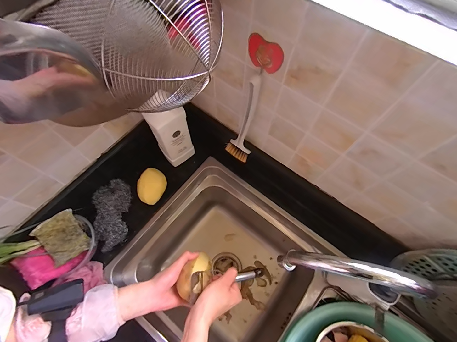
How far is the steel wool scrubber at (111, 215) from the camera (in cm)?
58.1
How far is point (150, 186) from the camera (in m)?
0.584
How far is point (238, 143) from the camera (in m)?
0.452
